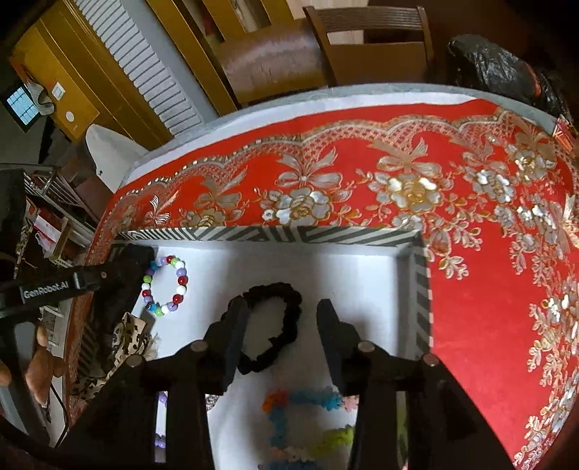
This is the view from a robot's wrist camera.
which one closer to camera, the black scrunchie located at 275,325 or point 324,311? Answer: Point 324,311
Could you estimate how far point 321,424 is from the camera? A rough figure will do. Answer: 11 cm
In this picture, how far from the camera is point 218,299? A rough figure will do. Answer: 18 cm
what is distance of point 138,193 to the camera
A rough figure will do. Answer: 35 cm
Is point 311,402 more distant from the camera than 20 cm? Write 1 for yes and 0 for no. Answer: 0
